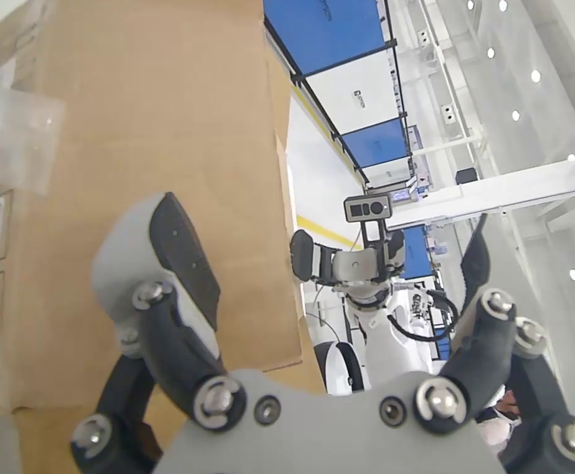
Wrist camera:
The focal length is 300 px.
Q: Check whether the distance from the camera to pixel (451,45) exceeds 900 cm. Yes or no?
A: No.
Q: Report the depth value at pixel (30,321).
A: ~14 cm.
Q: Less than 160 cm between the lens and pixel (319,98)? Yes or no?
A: No.
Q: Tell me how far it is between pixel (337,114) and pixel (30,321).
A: ~415 cm.
